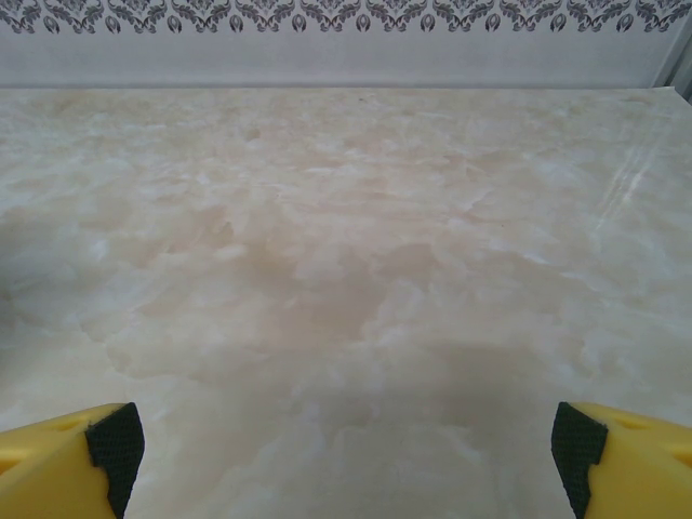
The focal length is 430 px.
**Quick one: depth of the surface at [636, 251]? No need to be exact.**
~10 inches

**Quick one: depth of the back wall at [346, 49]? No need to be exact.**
~16 inches

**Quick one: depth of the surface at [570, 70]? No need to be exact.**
~16 inches

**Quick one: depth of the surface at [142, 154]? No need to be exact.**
~13 inches

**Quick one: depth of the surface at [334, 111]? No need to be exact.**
~14 inches

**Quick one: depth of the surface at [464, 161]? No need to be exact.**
~12 inches

